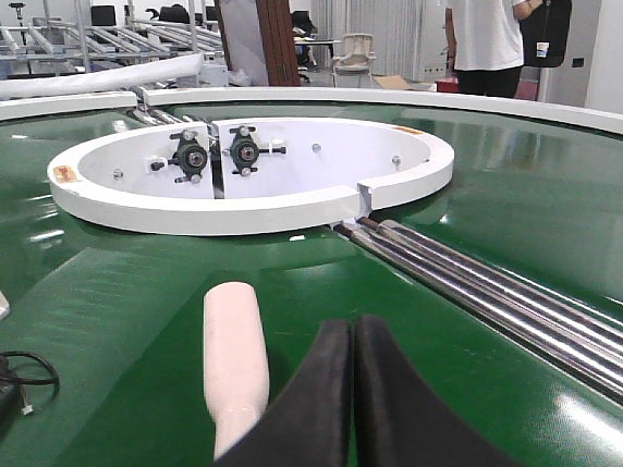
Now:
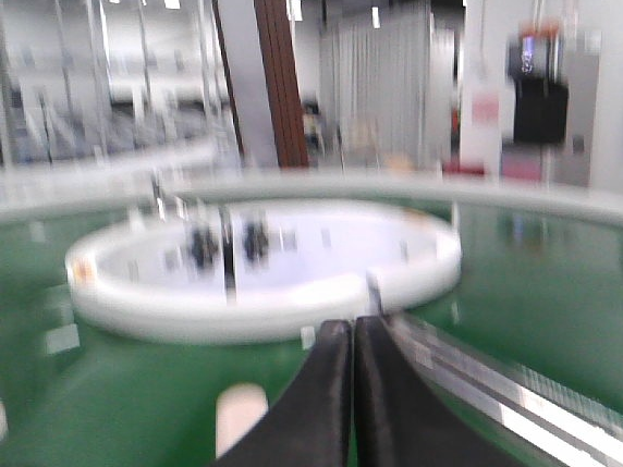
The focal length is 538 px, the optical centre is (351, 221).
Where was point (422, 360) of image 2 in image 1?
[410, 261]
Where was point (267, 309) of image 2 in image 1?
[256, 210]
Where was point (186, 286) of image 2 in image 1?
[174, 195]
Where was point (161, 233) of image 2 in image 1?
[147, 139]
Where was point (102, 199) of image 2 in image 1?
[85, 107]
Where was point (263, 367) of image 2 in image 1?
[252, 264]
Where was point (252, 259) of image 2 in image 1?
[240, 170]
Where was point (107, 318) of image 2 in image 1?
[93, 216]
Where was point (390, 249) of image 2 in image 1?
[381, 162]
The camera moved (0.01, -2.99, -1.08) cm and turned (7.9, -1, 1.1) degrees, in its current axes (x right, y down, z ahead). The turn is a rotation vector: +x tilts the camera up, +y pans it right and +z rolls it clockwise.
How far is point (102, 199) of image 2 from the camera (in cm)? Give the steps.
Same point in image 1: (85, 107)
Lens distortion: small
Without the rotation = (85, 107) rotated by (-7.9, 1, -1.1) degrees = (100, 188)
Shift in y = 188 - 199 = -11 px
Pixels from centre = 188 - 221 = -33 px
Depth = (focal length * move down - pixels from centre * move ahead) / shift = (538 * (-2.99) - (-33) * (-1.08)) / (-11) = (-1608.62 - 35.64) / (-11) = -1644.26 / (-11) = 149.5 cm
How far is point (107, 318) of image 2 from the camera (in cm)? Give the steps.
Same point in image 1: (93, 216)
Lens distortion: small
Without the rotation = (93, 216) rotated by (-7.9, 1, -1.1) degrees = (103, 295)
Shift in y = 295 - 318 = -23 px
Pixels from centre = 295 - 221 = 74 px
Depth = (focal length * move down - pixels from centre * move ahead) / shift = (538 * (-2.99) - 74 * (-1.08)) / (-23) = (-1608.62 - (-79.92)) / (-23) = -1528.7 / (-23) = 66.5 cm
